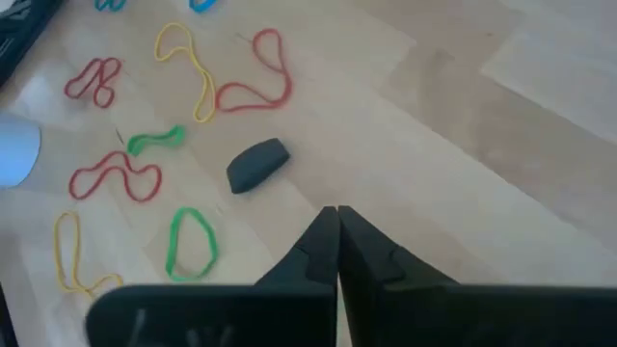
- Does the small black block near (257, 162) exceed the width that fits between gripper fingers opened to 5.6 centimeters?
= no
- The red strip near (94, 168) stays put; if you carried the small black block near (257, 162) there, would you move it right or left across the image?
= left
